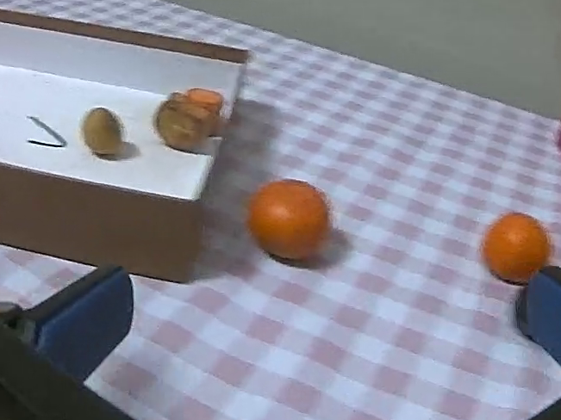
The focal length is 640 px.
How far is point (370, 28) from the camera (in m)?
0.650
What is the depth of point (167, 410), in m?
0.212
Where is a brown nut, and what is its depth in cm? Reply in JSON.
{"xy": [183, 124], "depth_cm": 38.2}
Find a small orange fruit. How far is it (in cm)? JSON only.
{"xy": [514, 244], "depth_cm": 31.7}
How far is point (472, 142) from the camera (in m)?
0.487
